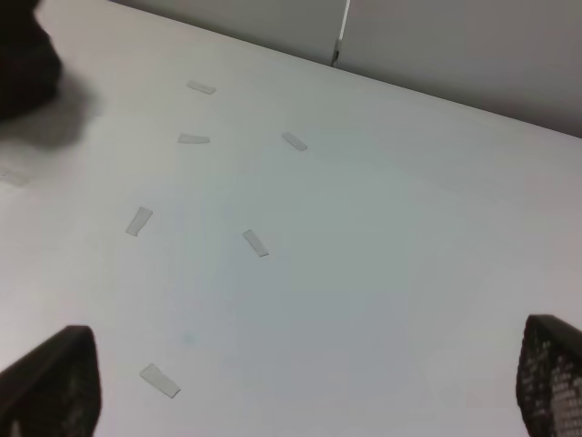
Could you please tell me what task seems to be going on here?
The gripper may be about to pick up or clear the small strips scattered on the surface, though the photo doesn't make the task certain.

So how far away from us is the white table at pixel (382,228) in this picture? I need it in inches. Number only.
20.5

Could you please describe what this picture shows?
It shows a white tabletop with several small greyish strips scattered on it, a grey panelled surface along the top, a dark blurry object at the upper left, and dark gripper fingers at the lower left and right edges.

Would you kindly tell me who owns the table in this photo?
I'm sorry, but I can't tell who owns the table from a photo.

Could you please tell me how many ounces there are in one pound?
There are 16 ounces in one pound.

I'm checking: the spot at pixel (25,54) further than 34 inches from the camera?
No

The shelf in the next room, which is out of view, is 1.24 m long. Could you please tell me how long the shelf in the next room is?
The shelf in the next room is 1.24 m long.

